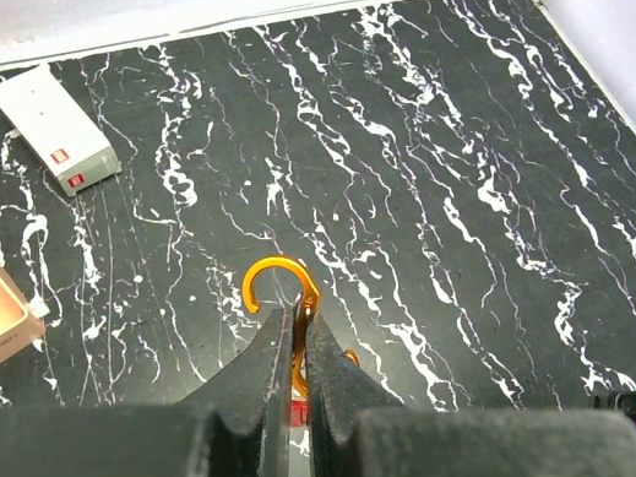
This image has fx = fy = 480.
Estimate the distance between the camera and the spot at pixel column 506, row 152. About 0.543 meters.
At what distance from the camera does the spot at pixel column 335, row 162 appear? About 0.493 meters from the camera.
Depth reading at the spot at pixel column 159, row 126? The camera is 0.472 meters from the spot at pixel column 159, row 126.
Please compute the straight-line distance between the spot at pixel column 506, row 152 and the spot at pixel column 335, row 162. roughly 0.200 meters
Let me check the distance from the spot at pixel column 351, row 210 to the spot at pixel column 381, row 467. Close to 0.443 meters.
